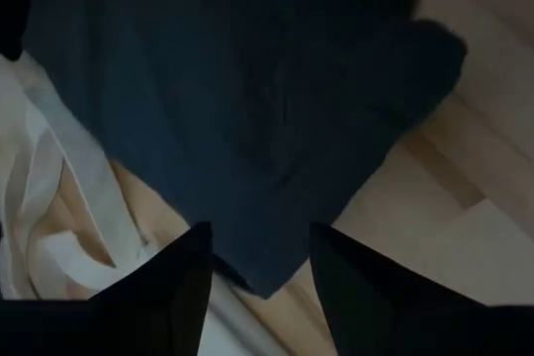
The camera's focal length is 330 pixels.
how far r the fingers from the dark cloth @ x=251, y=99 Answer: 5.4 inches
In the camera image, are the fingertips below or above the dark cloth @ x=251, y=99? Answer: below
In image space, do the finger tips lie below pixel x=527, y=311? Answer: no
